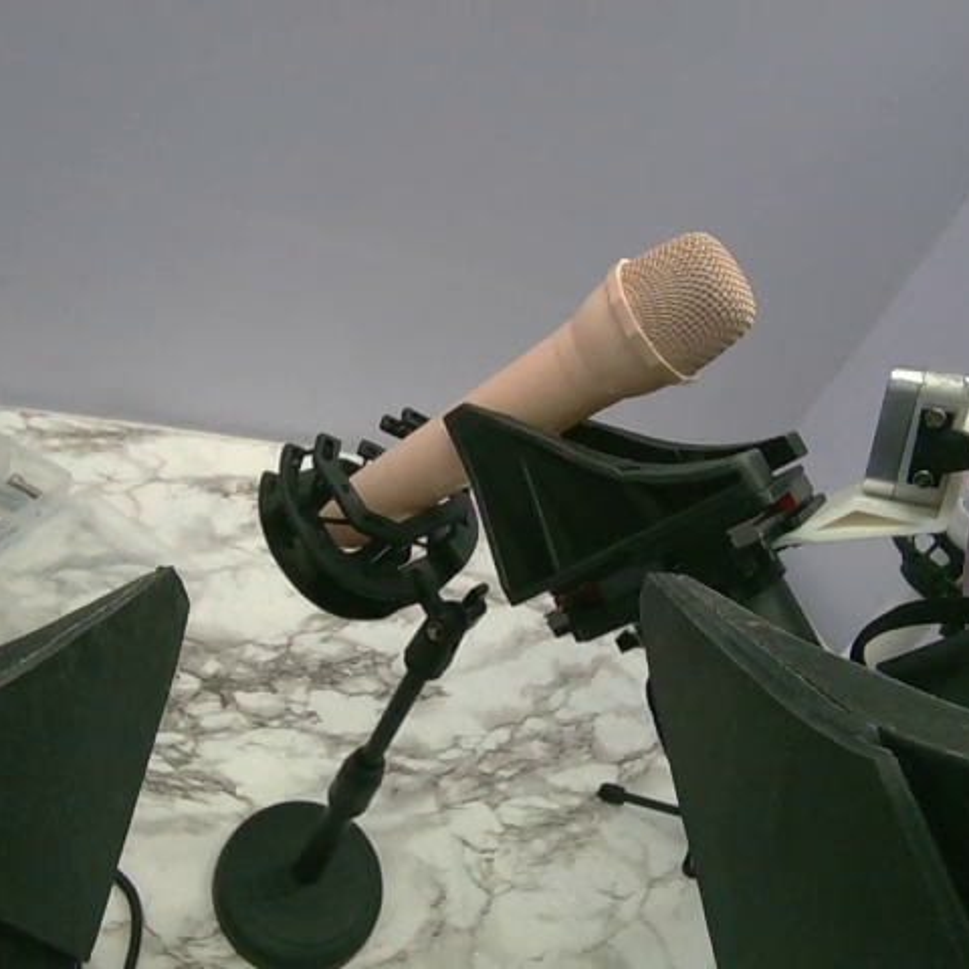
(1) What is the position of the peach microphone relative to the gripper's fingertip point, as x, y, z in centimeters with camera axes x forward, y left, z up?
Solution: (11.0, -7.9, 8.0)
